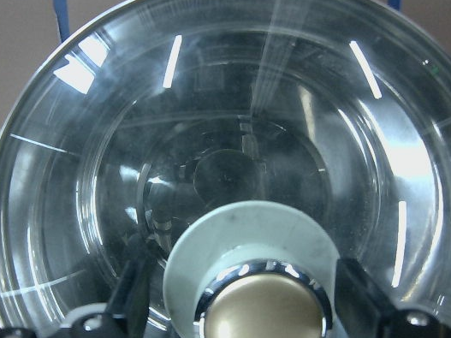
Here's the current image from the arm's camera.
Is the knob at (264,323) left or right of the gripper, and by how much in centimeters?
Right 0.5 centimetres.
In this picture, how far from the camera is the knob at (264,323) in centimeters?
12.3 centimetres.
